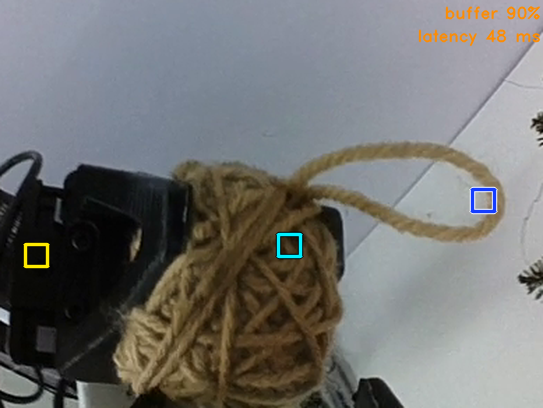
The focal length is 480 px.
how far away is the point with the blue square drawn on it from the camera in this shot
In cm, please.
About 56.7 cm
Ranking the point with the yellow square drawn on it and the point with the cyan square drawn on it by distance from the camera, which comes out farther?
The point with the yellow square drawn on it
